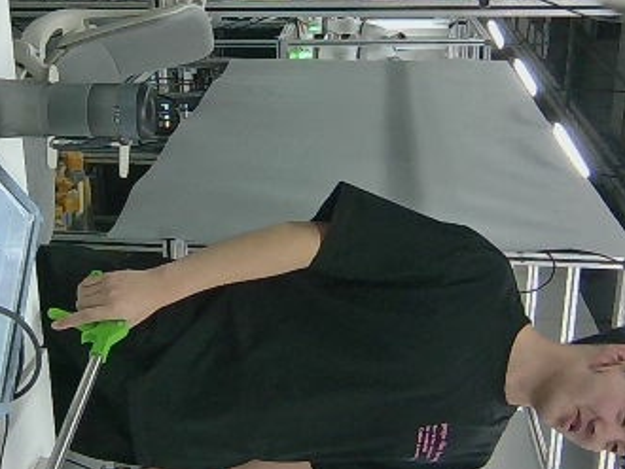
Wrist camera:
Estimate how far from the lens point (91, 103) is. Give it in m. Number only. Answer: 1.154
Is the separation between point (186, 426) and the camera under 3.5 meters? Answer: yes
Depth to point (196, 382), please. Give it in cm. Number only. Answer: 140.5
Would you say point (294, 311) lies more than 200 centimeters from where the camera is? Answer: no
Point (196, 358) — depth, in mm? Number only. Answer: 1403
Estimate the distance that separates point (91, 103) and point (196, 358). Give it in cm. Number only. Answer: 46.4
